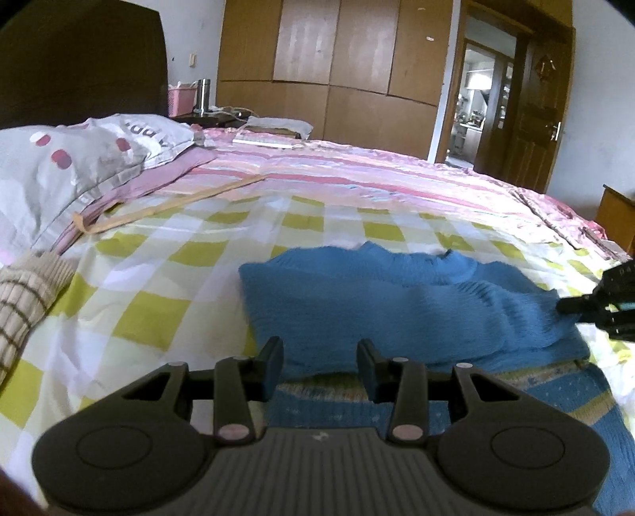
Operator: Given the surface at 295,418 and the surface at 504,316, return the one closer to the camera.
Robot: the surface at 295,418
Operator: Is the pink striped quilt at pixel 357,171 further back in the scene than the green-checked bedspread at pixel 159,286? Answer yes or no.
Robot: yes
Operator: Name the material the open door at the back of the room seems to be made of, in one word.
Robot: Wood
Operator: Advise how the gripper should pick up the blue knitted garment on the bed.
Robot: Pinch a thick fold gently and lift slowly so the knit doesn't snag or stretch.
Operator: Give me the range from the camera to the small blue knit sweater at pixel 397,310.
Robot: about 22.3 centimetres
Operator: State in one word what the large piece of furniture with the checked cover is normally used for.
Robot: Sleeping
